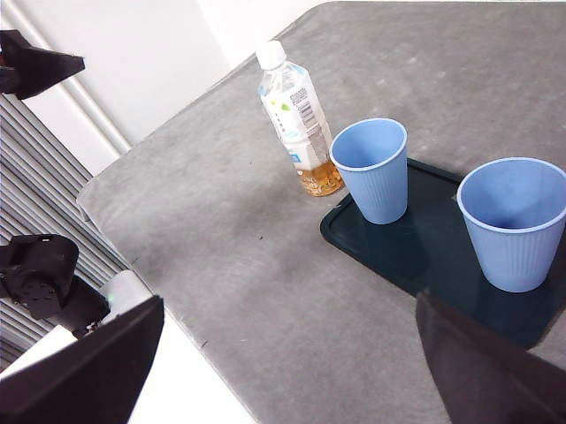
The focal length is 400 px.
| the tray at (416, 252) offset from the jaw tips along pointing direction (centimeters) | 29 |
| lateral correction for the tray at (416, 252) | right |
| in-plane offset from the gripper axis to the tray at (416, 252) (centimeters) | 14 to the right; 13 down |
